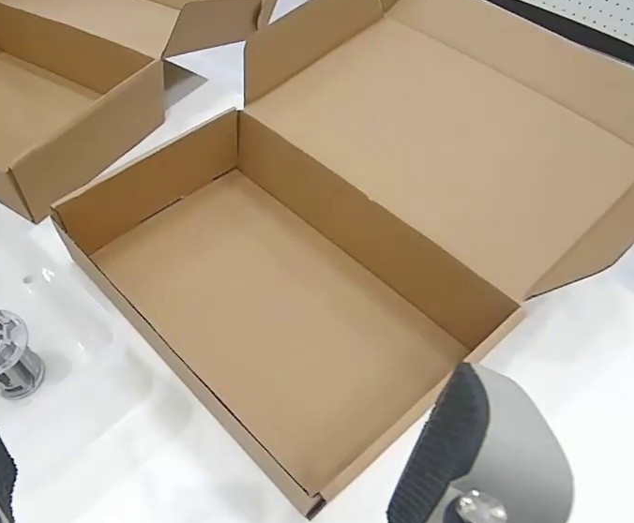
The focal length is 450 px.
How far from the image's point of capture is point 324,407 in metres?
0.345

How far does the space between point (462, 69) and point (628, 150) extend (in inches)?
6.26

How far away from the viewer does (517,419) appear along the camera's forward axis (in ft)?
0.292

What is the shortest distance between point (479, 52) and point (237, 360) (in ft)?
1.208

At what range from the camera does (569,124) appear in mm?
448

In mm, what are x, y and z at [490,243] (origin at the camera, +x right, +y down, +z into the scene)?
(131, -11, 382)

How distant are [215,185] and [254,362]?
0.209 meters

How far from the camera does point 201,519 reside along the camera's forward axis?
27.6 centimetres

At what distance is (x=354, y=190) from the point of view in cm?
41.2

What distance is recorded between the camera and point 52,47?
22.15 inches

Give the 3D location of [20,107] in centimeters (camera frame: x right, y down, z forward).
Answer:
(-36.1, -19.1, 52.3)

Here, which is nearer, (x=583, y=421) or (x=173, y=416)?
(x=173, y=416)

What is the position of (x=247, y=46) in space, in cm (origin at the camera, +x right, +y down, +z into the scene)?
(-6.7, -19.7, 44.4)

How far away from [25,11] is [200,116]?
0.277 metres

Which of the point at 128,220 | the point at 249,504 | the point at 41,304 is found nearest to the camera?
the point at 249,504

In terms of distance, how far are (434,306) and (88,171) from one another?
0.371m

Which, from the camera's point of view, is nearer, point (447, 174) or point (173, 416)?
point (173, 416)

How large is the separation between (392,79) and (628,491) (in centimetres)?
39.7

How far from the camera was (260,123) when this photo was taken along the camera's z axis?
0.450 metres

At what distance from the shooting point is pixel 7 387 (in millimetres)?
300

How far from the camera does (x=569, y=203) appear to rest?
406mm

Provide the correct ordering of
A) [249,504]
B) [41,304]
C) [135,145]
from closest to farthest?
1. [249,504]
2. [41,304]
3. [135,145]

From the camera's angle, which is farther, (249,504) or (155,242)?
(155,242)
